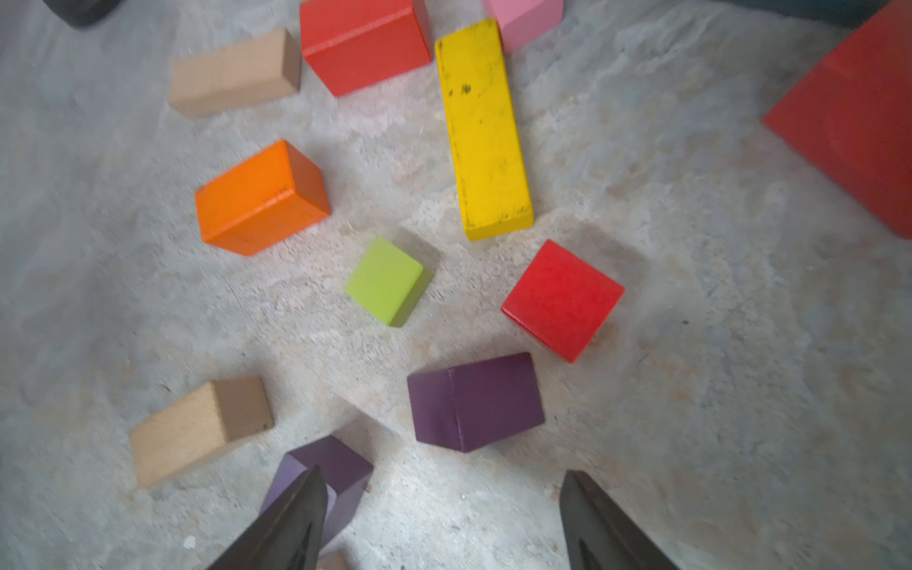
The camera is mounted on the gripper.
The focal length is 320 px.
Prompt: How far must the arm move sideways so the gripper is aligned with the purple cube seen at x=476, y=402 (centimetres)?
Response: 1.2 to the right

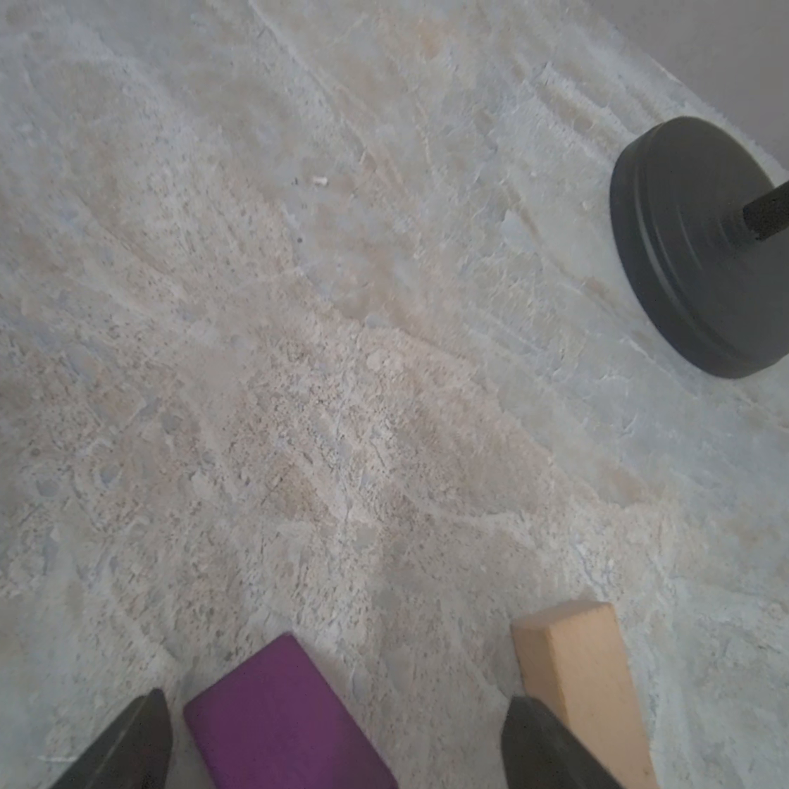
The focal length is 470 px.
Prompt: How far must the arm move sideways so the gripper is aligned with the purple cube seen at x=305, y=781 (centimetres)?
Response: 0.7 to the left

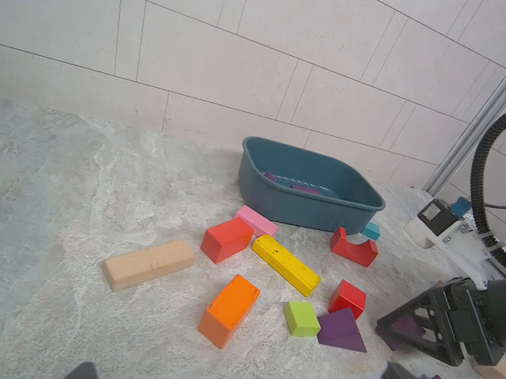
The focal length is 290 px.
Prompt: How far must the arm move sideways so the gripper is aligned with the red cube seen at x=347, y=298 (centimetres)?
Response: 12.5 to the right

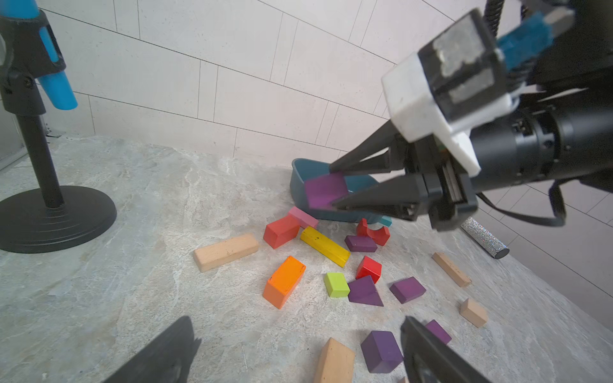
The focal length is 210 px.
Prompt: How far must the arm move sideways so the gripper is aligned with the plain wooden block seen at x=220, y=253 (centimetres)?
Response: 11.3 to the left

